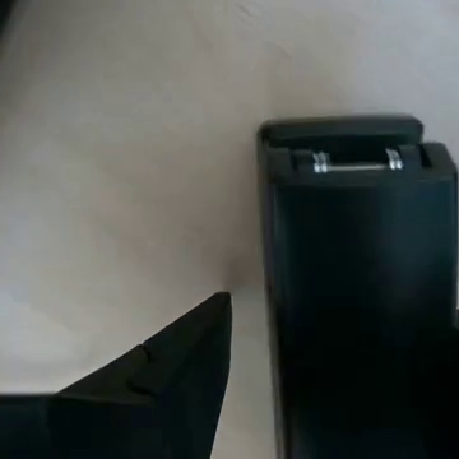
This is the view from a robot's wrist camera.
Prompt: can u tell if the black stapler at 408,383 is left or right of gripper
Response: right

